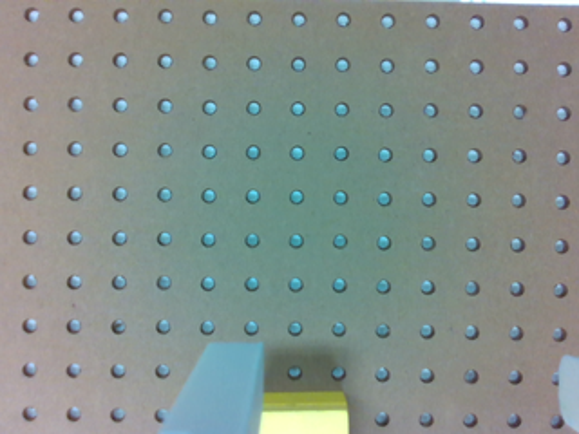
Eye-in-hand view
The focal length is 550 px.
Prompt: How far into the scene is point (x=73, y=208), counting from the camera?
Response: ~35.7 centimetres

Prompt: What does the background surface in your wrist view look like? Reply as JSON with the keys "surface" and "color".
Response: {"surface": "perforated board", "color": "brown"}

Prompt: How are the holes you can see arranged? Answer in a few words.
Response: In a regular grid of rows and columns

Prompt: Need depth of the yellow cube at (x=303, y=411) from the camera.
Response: ~32.8 centimetres

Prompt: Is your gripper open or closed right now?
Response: Your gripper is open, with its fingers spread apart.

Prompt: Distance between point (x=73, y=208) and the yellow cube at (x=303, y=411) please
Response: ~19.1 centimetres

